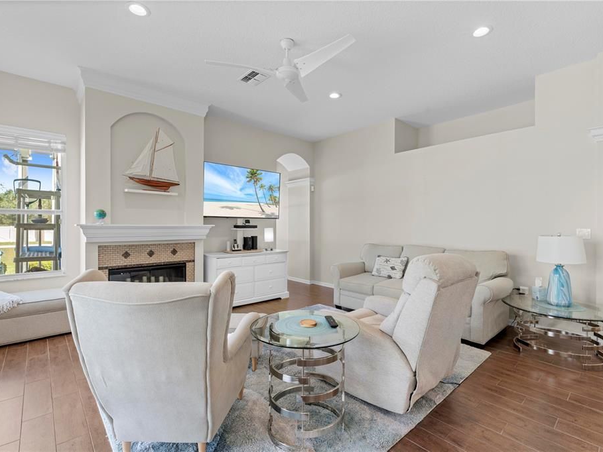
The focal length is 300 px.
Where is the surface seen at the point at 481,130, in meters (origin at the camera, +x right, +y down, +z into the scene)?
(2.78, -1.46, 4.59)

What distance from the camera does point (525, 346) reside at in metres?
3.05

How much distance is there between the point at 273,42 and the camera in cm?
288

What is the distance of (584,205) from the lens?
128 inches

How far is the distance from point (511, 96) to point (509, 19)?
5.99ft

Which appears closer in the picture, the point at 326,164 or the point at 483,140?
the point at 483,140

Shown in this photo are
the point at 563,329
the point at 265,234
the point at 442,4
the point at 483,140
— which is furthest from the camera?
the point at 265,234

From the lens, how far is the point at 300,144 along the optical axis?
6192 millimetres

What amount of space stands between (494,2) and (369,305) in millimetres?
2668

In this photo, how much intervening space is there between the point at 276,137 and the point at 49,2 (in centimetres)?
370

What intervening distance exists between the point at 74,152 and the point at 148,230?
1.45m

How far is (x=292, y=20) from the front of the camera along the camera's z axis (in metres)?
2.55

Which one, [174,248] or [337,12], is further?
[174,248]

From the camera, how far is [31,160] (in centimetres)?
375

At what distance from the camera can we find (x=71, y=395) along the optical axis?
227cm

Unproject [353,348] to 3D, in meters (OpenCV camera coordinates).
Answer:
(0.36, 0.84, 2.05)

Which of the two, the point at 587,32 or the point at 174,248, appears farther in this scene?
the point at 174,248

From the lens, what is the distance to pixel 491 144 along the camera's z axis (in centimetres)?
398

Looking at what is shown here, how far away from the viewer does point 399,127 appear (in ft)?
16.7

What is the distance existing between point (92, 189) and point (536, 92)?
17.6ft

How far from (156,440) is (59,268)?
134 inches

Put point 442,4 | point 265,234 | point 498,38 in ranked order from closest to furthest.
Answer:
1. point 442,4
2. point 498,38
3. point 265,234

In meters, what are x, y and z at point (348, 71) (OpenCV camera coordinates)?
(0.54, -1.75, 3.41)
